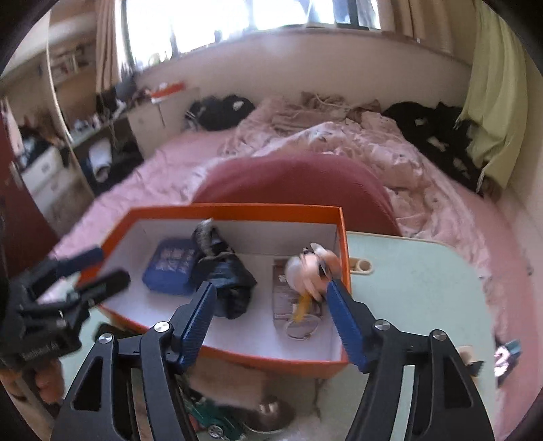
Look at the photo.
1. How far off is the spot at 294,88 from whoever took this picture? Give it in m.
0.989 meters
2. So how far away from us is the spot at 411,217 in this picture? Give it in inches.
17.2 inches
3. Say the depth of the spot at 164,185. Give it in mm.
737 millimeters
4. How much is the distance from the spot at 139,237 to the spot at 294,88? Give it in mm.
1167 millimeters
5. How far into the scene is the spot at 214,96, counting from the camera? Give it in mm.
1158 millimeters
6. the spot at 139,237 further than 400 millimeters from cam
no
